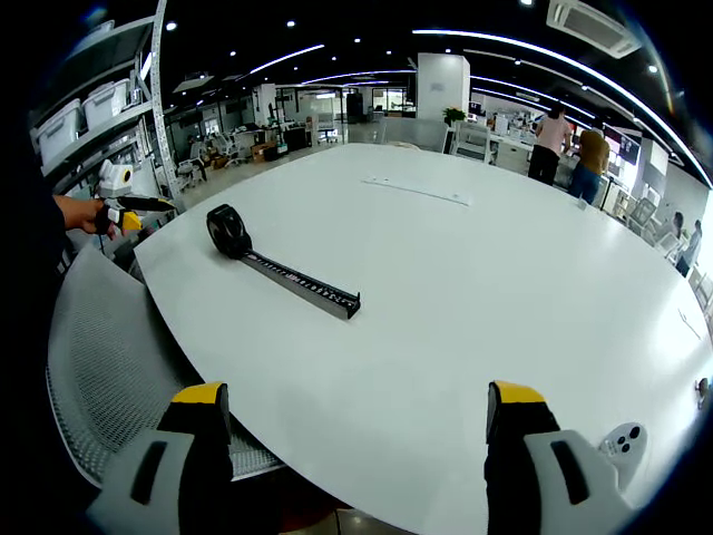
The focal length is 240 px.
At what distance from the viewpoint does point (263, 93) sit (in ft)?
13.442

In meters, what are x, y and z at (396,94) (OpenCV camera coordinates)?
(0.926, -4.719, 4.741)

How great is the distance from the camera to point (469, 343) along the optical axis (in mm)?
236

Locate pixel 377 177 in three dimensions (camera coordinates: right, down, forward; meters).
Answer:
(0.049, -0.290, 0.656)

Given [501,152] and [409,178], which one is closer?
[409,178]

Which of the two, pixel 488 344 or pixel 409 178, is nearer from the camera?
pixel 488 344

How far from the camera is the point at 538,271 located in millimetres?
323

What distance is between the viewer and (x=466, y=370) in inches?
8.32

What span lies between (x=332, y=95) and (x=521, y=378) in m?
6.812

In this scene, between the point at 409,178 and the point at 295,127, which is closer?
the point at 409,178

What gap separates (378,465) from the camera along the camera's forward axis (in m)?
0.148

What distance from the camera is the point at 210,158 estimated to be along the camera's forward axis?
3.858 meters

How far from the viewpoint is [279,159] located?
3899mm

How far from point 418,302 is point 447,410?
139mm

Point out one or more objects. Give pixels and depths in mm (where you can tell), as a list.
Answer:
- grey mesh chair (106, 369)
- case (228, 232): 338 mm

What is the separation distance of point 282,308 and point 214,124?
653.2 cm

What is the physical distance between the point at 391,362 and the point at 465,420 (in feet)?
0.315

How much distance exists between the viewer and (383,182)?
61.7 cm
